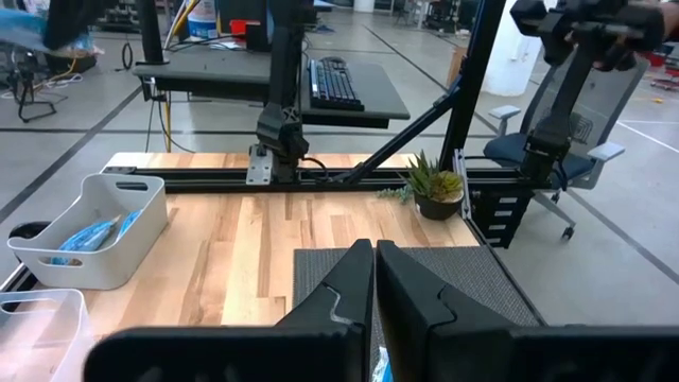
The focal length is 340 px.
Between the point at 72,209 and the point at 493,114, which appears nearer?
the point at 72,209

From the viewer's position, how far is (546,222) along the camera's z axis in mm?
2123

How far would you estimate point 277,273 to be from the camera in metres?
0.549

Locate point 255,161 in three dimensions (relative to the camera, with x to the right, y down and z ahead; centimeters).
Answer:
(-20.1, -7.5, 79.2)

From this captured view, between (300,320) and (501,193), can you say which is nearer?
(300,320)

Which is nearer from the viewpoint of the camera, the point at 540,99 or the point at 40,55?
the point at 540,99

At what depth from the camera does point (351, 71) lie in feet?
4.332

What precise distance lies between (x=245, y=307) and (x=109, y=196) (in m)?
0.347

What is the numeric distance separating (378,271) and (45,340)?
53.1cm

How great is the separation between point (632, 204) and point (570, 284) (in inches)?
46.31

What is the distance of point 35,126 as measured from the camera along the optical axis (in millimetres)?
2700

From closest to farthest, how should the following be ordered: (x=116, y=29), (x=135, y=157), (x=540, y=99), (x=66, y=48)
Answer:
(x=66, y=48) < (x=135, y=157) < (x=540, y=99) < (x=116, y=29)

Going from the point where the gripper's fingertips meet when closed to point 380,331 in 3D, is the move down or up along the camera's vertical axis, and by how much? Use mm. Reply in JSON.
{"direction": "down", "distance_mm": 170}

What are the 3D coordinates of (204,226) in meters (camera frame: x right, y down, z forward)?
(-0.252, 0.059, 0.626)

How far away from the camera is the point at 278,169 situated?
28.75 inches

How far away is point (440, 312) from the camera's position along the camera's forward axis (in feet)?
0.203

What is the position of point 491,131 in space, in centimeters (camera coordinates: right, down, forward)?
(143.7, -60.9, 329.5)

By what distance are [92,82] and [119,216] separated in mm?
3909

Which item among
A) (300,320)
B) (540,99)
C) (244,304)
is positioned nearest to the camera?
(300,320)

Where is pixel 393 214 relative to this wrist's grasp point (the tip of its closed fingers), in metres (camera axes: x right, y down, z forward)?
(0.093, 0.023, 0.592)

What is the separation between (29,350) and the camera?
1.352 ft

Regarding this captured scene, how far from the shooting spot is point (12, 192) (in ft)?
6.580

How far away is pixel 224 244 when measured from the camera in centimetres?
59.3

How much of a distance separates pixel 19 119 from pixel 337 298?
12.559 ft

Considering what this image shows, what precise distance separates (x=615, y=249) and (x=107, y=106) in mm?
4063

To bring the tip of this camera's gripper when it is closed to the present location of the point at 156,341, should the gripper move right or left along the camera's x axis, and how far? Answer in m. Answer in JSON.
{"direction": "left", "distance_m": 0.029}

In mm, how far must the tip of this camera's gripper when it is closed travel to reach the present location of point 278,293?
438
